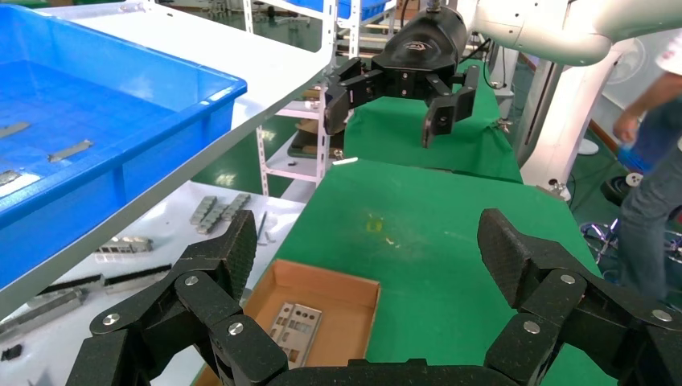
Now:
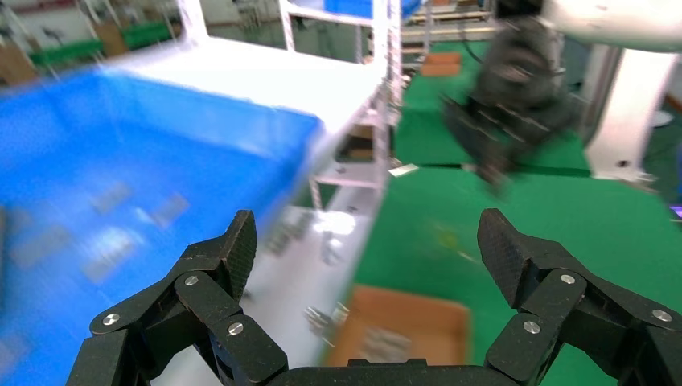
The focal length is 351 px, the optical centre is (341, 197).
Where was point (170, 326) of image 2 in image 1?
on the gripper
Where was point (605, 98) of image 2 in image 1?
[540, 119]
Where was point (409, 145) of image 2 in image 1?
[357, 142]
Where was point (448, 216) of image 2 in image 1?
[378, 205]
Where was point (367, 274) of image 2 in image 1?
[289, 251]
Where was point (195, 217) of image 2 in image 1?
[98, 160]
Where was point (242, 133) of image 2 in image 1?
[165, 89]
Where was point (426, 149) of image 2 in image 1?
[374, 148]
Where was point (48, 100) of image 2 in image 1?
out of view
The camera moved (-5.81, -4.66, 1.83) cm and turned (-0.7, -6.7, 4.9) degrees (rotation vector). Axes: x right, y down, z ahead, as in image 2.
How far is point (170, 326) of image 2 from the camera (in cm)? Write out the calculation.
Same point in image 1: it moves with the camera, so can't triangulate
Depth ≈ 9.7 cm
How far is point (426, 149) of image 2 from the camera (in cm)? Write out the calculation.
Same point in image 1: (374, 148)
Lens distortion: small
Without the rotation = (374, 148) rotated by (0.7, 6.7, -4.9) degrees = (411, 138)
Disparity in x = 411 - 426 = -15 px
Pixels from centre = 411 - 341 = 70 px
Depth = (focal length × move right - pixels from centre × move ahead) / disparity = (351 × (-5.81) - 70 × 1.83) / (-15) = (-2039.31 - 128.1) / (-15) = -2167.41 / (-15) = 144.5 cm
